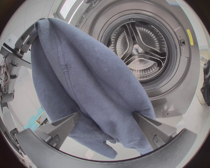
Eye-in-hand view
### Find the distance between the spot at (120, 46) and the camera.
42.7 centimeters

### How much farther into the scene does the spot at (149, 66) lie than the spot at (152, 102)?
12.7 centimeters

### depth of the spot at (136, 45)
34.7 centimeters

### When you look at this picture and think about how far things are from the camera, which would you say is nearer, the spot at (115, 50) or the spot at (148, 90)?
the spot at (148, 90)

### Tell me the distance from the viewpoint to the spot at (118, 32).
36.4 centimeters

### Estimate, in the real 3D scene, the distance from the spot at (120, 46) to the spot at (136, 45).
13.2 centimeters

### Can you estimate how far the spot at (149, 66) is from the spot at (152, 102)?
28.9 centimeters

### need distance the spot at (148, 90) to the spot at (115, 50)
43.6 centimeters

